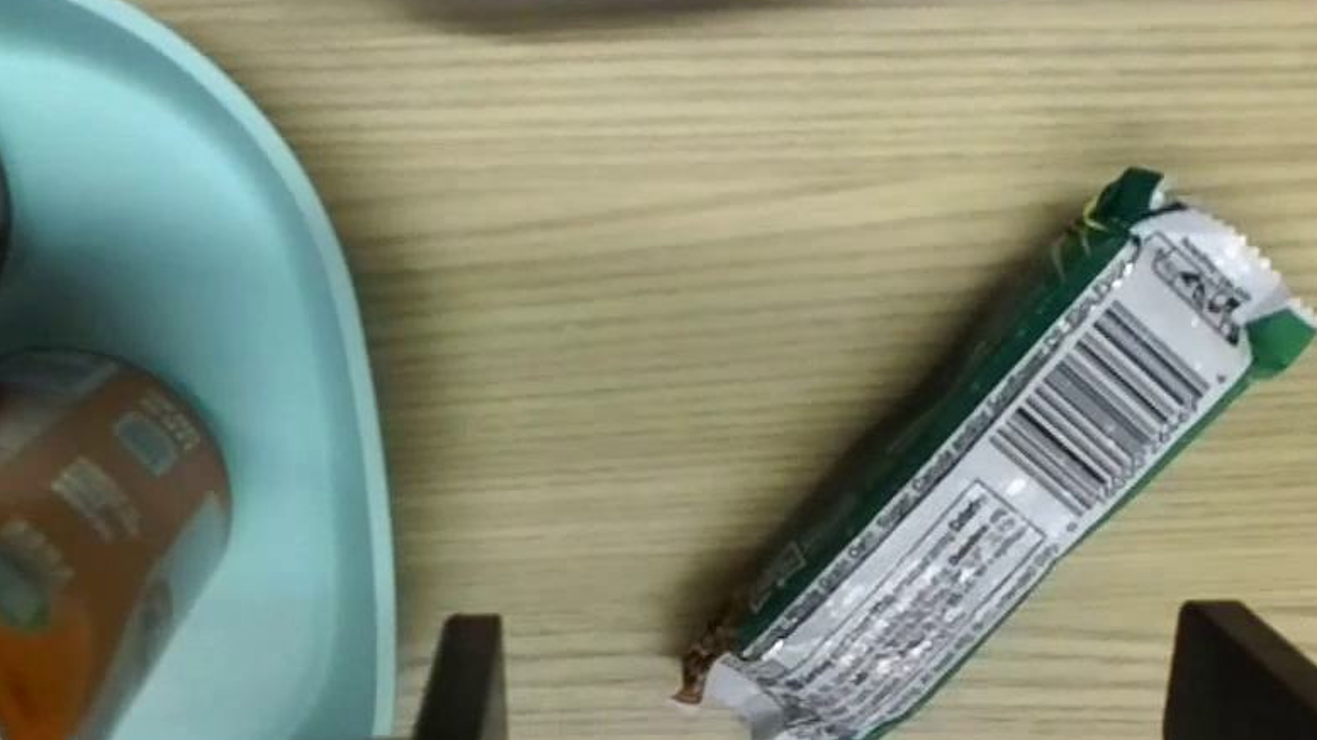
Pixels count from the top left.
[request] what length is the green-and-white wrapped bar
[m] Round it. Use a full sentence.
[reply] End to end, the green-and-white wrapped bar spans about 0.13 metres.
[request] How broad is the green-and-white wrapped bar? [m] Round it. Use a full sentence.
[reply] The true width of the green-and-white wrapped bar is 0.04 metres.
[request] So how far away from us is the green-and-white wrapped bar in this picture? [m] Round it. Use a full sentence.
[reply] The distance between the lens and the green-and-white wrapped bar is 0.22 metres.
